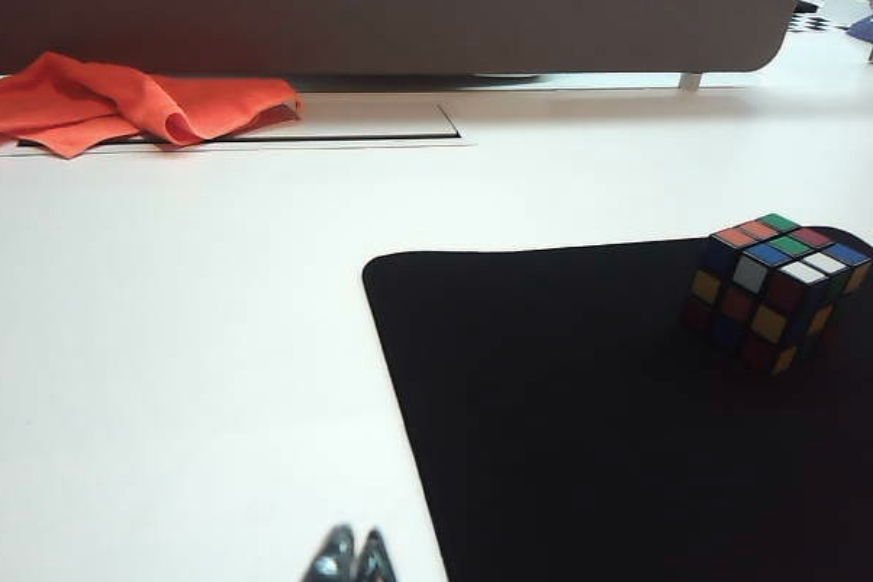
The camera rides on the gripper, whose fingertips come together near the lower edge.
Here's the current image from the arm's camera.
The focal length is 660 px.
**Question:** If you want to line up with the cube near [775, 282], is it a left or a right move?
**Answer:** right

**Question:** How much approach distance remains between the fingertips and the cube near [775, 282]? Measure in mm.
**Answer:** 222

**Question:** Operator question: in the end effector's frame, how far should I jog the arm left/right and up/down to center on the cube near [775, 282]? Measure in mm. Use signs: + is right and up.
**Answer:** (180, -74)

